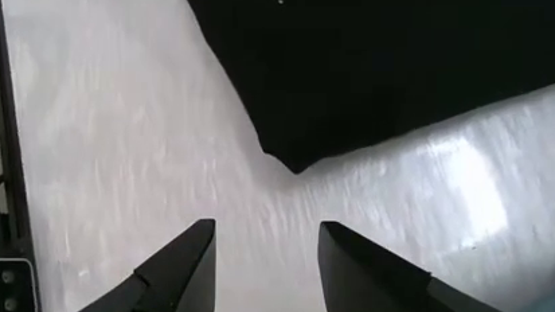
[INFO] depth reading for the surface at column 508, row 105: 27 cm
[INFO] the surface at column 93, row 69 z-depth: 33 cm
[INFO] the surface at column 231, row 171 z-depth: 29 cm
[INFO] camera depth of the surface at column 265, row 70: 29 cm
[INFO] the surface at column 355, row 209 distance from viewpoint: 27 cm
[INFO] straight-line distance the surface at column 219, row 197 to the surface at column 265, row 70: 9 cm
[INFO] depth of the surface at column 219, row 197: 29 cm
